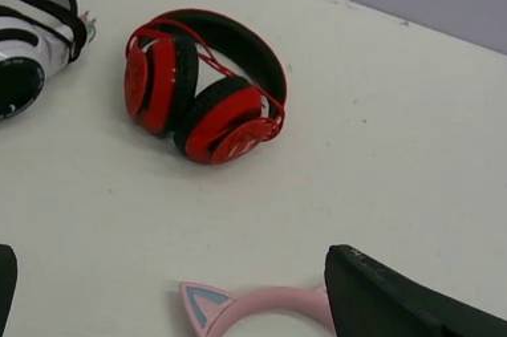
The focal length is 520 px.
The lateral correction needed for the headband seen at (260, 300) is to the right.
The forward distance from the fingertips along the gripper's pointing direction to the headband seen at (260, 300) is 131 mm.
